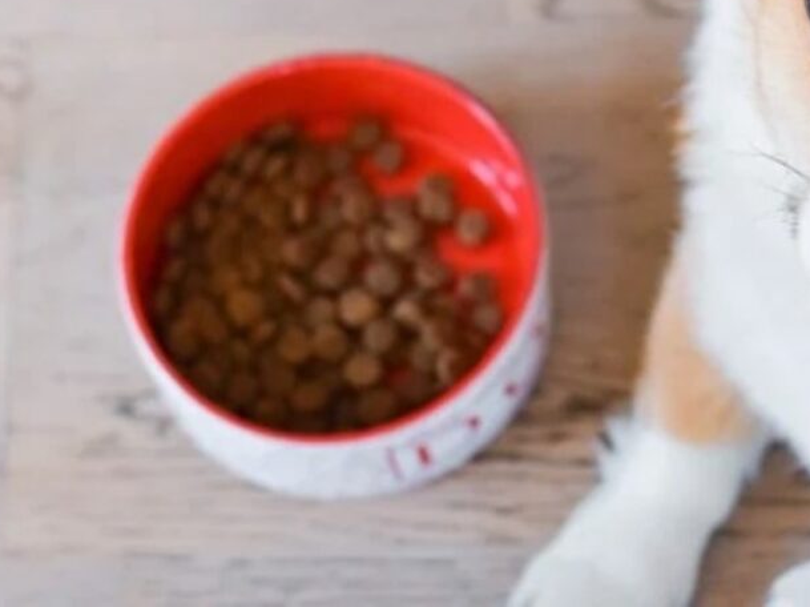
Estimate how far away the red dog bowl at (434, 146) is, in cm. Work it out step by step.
Opposite edges: (332, 54), (332, 500)
Real size ≈ 14.4 cm
Apparent size = 500 - 54 = 446 px
Focal length ≈ 3630 px
Depth = focal length × real size / apparent size = 3630 × 14.4 / 446 = 117.2 cm
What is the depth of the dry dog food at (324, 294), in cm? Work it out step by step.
Opposite edges: (145, 296), (500, 296)
Real size ≈ 11.5 cm
Apparent size = 500 - 145 = 355 px
Depth = focal length × real size / apparent size = 3630 × 11.5 / 355 = 117.6 cm
